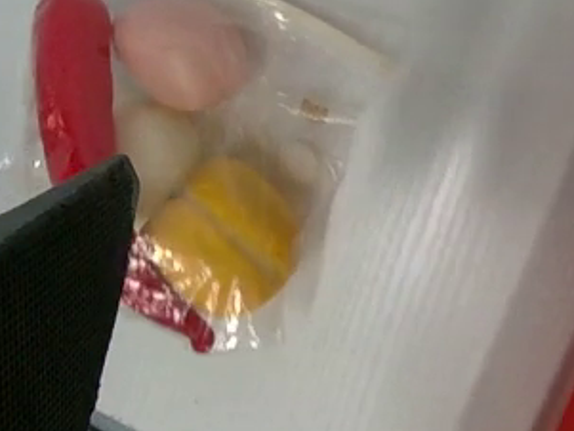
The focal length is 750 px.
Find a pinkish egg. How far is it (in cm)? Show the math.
Position in the image: (182, 46)
Endpoints: (119, 56), (248, 56)
Apparent span = 248 - 119 = 129 px
True span ≈ 5.8 cm
Distance = focal length · true span / apparent span = 750 · 5.8 / 129 = 33.7 cm
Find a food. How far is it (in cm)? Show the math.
Position in the image: (75, 121)
Endpoints: (34, 69), (108, 66)
Apparent span = √((108 - 34)² + (69 - 66)²) = 74 px
True span ≈ 3.0 cm
Distance = focal length · true span / apparent span = 750 · 3.0 / 74 = 30.4 cm
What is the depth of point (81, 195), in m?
0.117
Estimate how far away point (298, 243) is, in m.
0.327
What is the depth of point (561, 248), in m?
0.321
